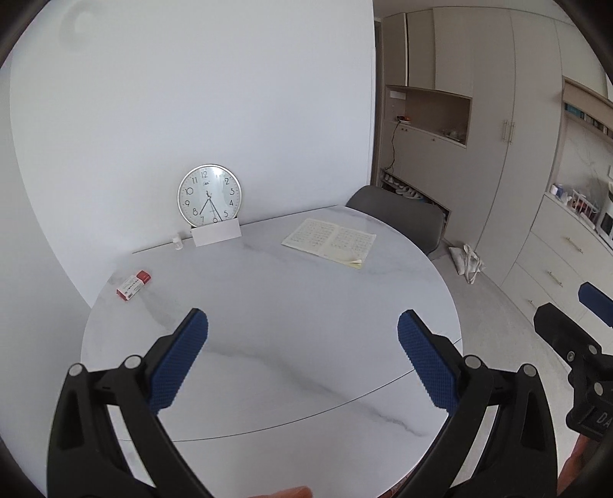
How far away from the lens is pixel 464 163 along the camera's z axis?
5.132 feet

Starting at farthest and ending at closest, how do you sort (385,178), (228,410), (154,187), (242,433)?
(385,178)
(154,187)
(228,410)
(242,433)

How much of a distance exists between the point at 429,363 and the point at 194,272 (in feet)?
2.647

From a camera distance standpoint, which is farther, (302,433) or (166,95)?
(166,95)

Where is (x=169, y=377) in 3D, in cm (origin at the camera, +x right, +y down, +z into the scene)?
(-5.1, 5.0, 7.1)

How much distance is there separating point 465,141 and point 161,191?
2.169 metres

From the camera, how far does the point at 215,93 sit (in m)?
0.652

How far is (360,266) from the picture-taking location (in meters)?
0.763

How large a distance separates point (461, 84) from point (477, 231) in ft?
4.174

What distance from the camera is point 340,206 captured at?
43.00 inches

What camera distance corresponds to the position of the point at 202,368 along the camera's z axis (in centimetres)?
48.7

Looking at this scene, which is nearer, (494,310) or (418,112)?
(494,310)

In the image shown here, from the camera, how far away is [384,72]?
1996 mm

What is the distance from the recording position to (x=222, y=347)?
53.9cm

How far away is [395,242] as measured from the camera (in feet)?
2.791

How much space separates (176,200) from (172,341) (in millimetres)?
896

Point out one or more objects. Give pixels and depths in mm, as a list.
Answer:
- white card [217, 235]: 880 mm
- grey chair [399, 218]: 964 mm
- tiny white bottle [177, 242]: 852 mm
- open booklet [330, 242]: 864 mm
- small red-and-white packet [133, 285]: 686 mm
- round clock [210, 194]: 838 mm

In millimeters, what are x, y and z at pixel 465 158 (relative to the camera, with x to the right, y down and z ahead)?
(1379, -763, 1534)
